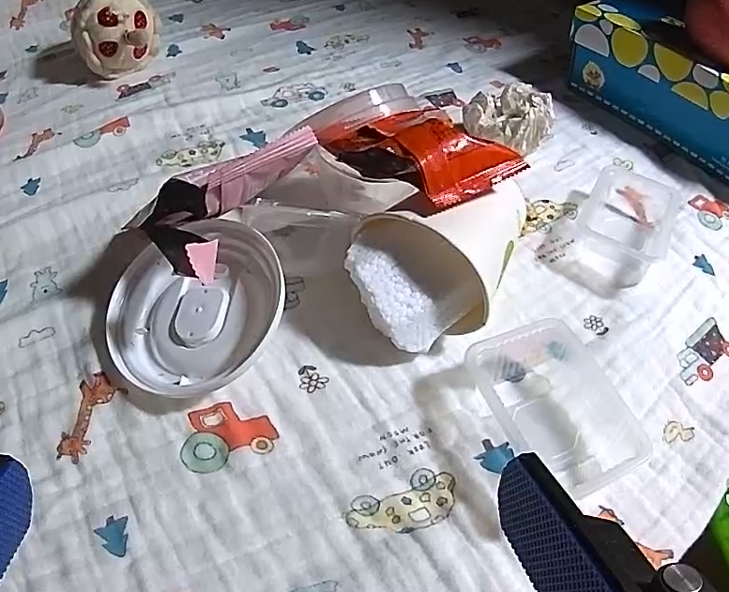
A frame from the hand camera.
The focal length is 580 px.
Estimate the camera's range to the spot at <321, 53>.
51.5 cm
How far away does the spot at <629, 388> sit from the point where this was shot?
28.3 cm
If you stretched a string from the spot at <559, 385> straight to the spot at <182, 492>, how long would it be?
19.1 cm
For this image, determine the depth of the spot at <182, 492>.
23.5 cm
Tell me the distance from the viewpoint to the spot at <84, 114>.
43.2 cm
